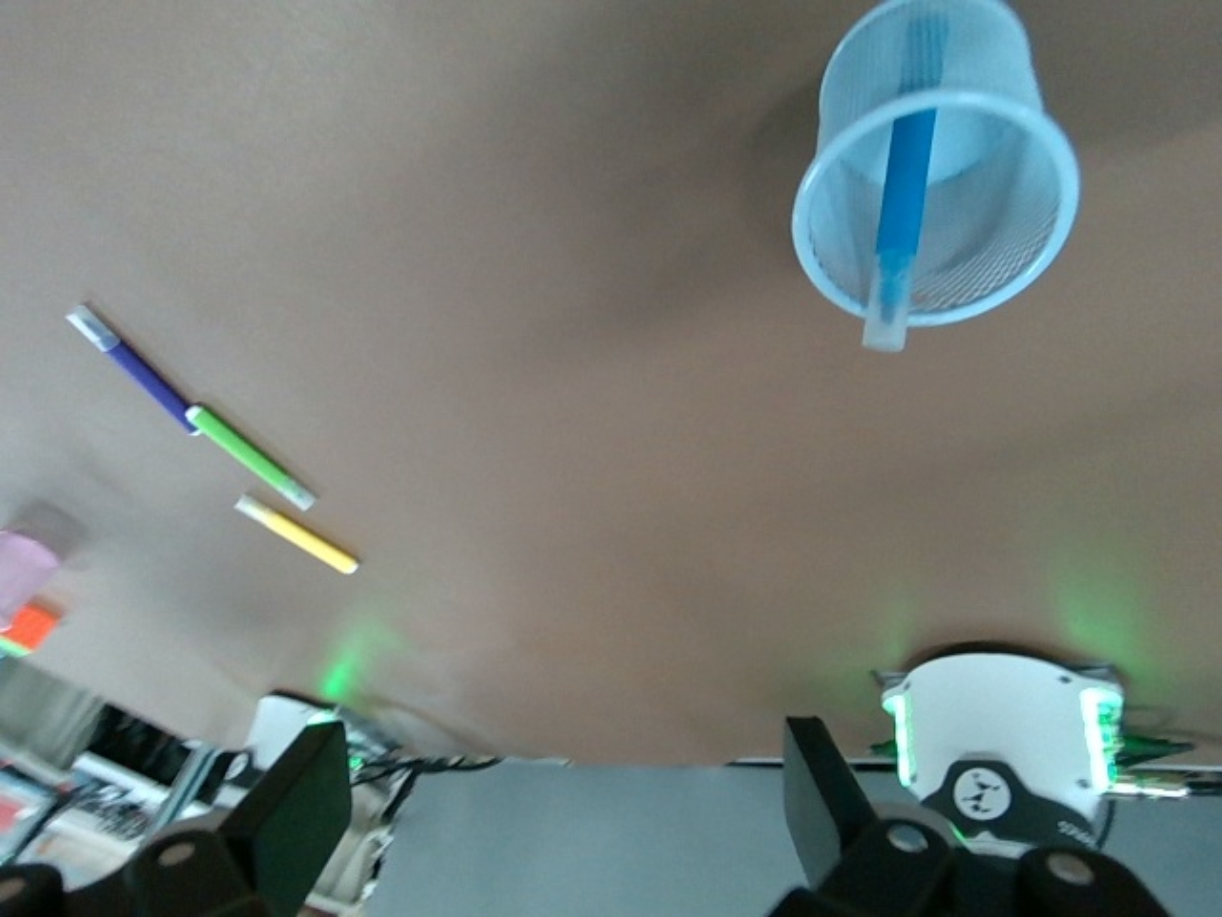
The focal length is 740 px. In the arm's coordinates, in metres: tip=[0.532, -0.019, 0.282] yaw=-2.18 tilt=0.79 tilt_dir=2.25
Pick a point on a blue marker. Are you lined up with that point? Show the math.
Blue marker: at (902, 203)
Where the gripper would land, going straight down: (751, 139)
Offset right in the image ≈ 0.064 m
Offset up in the image ≈ 0.018 m (measured parallel to the ground, though from here the point appears below the landing spot)
Image right, in the arm's axes = (cos(yaw), sin(yaw)) = (cos(-2.18), sin(-2.18)) = (-0.572, -0.820)
Image up, in the arm's axes = (-sin(yaw), cos(yaw)) = (0.820, -0.572)
Move = offset right × image right + offset up × image up = 0.064 × (-0.572, -0.820) + 0.018 × (0.820, -0.572) = (-0.022, -0.063) m
Goal = tip + move = (0.532, -0.019) + (-0.022, -0.063) = (0.510, -0.082) m
Length of the move = √((-0.022)² + (-0.063)²) = 0.067 m
Lined up (within 0.02 m)? 0.067 ≥ 0.02, so no
